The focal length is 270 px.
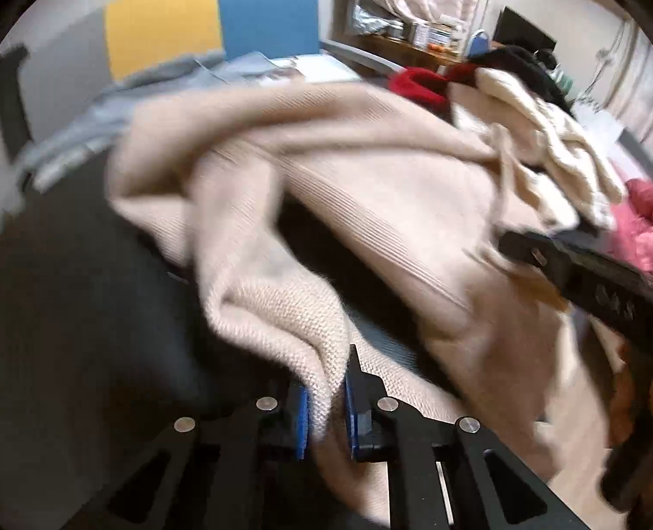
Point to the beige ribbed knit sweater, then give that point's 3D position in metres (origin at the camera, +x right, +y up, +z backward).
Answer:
[369,202], at (0.022, 0.033, -0.136)

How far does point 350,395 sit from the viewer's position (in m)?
0.08

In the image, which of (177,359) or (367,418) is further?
(177,359)

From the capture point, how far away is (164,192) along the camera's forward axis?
0.15 m

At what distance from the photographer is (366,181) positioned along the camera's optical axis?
14.3 cm

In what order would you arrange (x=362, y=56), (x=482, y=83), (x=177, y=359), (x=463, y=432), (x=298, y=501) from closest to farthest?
(x=463, y=432) < (x=298, y=501) < (x=177, y=359) < (x=482, y=83) < (x=362, y=56)

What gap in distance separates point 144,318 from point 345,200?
156 millimetres

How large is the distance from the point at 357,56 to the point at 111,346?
915 millimetres

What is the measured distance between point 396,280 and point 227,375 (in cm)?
11.0

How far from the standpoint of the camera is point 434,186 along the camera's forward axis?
6.15 inches

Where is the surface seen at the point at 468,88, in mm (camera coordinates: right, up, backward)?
(204, 258, -284)

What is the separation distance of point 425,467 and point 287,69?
2.810 ft

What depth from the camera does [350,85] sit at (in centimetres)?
13.4

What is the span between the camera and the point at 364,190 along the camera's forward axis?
139 millimetres

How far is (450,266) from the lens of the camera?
132mm

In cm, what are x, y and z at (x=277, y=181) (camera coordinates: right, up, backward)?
(-2.7, 4.6, -14.0)

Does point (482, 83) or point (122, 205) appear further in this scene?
point (482, 83)

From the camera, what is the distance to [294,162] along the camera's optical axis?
141 millimetres
